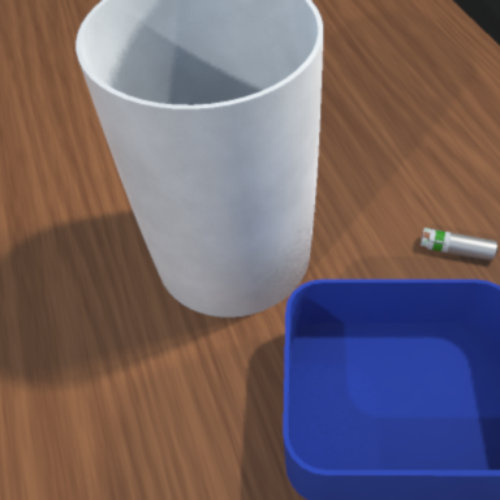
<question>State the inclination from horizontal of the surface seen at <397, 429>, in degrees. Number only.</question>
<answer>0</answer>
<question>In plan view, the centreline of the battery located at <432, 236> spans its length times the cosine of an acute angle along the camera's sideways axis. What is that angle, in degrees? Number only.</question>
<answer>17</answer>
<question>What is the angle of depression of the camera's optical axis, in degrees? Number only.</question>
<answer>52</answer>
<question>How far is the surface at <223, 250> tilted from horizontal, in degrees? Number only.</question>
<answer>88</answer>
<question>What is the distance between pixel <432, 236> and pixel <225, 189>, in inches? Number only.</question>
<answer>7.0</answer>
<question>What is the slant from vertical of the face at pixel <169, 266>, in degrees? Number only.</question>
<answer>3</answer>
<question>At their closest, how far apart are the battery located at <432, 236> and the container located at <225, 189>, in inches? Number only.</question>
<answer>3.0</answer>
